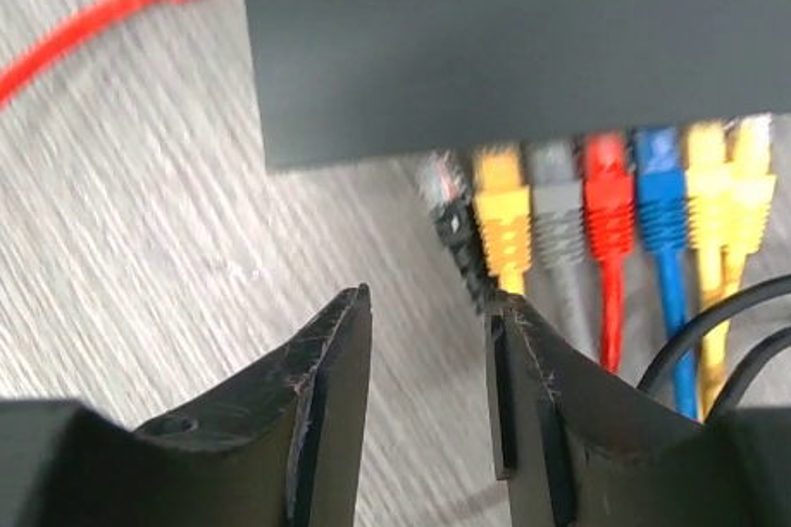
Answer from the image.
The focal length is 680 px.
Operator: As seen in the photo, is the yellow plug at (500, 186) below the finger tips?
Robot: no
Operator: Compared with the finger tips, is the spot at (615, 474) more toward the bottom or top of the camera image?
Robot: bottom
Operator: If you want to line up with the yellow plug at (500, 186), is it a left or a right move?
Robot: right
